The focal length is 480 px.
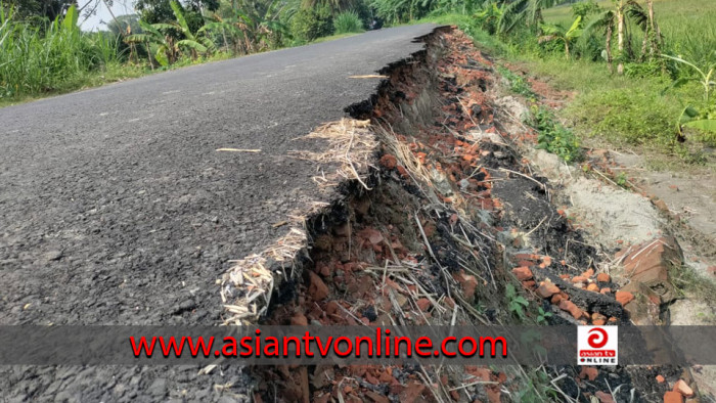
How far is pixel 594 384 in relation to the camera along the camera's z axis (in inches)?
98.0

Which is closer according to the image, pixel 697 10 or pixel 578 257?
pixel 578 257

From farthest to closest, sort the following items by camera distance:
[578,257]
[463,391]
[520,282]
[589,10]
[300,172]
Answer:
1. [589,10]
2. [578,257]
3. [520,282]
4. [300,172]
5. [463,391]

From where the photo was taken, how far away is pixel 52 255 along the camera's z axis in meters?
1.54

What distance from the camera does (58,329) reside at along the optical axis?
120 centimetres

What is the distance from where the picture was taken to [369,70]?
14.9 feet

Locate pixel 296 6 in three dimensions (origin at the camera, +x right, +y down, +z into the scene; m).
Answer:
(-4.69, -14.77, 36.19)

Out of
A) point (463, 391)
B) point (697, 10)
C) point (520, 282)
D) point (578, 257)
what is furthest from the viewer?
point (697, 10)

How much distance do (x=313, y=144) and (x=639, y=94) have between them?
649 centimetres

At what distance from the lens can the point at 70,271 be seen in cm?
143

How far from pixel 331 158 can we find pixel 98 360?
1376 mm

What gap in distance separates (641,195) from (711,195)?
0.84 meters

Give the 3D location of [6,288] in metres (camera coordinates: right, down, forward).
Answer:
(-1.01, 0.25, 1.38)

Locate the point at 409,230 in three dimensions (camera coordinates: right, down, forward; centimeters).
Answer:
(26, 14, 237)

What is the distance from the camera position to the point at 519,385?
200cm

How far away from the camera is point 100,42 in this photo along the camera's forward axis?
862 cm

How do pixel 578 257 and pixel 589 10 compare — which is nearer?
pixel 578 257

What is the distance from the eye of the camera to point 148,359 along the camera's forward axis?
109 cm

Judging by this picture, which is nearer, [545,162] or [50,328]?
[50,328]

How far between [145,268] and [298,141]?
1.25 meters

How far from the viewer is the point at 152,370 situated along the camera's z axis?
1.07m

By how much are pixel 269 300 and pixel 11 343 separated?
622mm

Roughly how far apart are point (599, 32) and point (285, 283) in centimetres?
1293
